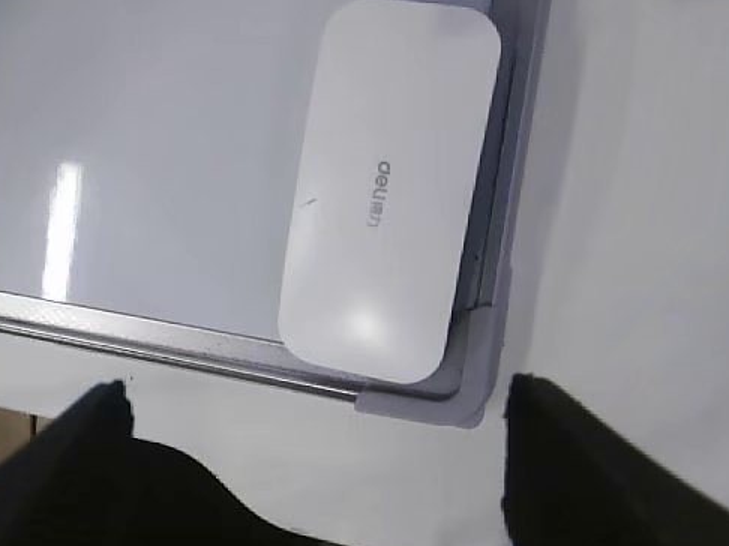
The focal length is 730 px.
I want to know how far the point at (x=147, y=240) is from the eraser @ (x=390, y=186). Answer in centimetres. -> 11.4 centimetres
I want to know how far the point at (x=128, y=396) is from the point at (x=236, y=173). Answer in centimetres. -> 11.3 centimetres
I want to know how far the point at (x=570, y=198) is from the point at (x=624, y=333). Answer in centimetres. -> 5.5 centimetres
